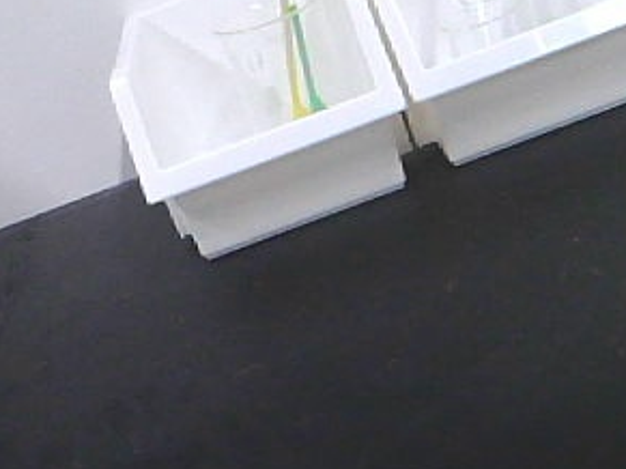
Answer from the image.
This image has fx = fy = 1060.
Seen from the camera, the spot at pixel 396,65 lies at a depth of 61.4 cm.
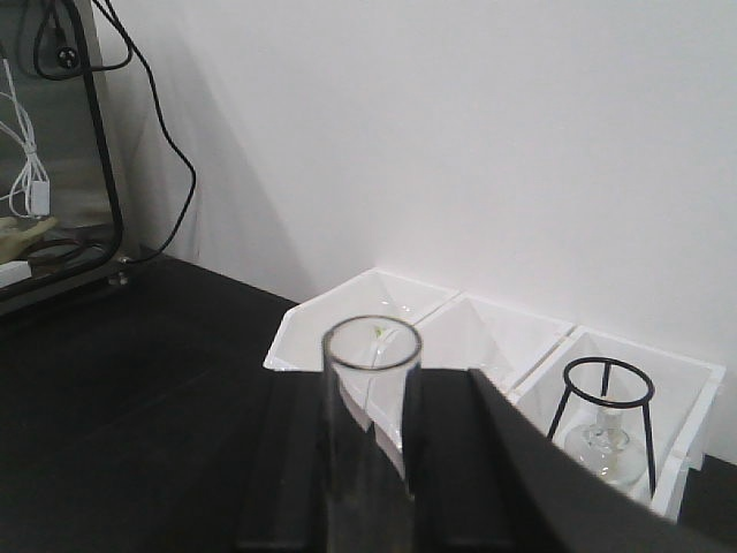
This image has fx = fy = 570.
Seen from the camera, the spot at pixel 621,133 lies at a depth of 59.0 cm.
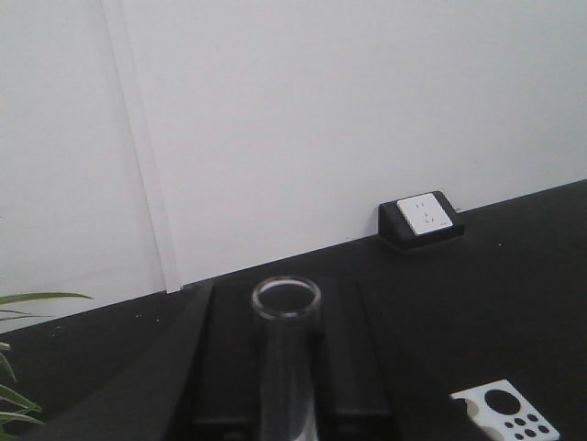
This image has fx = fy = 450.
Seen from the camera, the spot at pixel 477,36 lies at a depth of 87.2 cm.
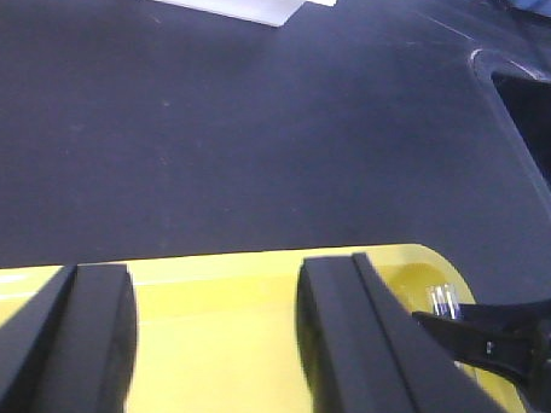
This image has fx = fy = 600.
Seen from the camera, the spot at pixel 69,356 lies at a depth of 8.8 cm.
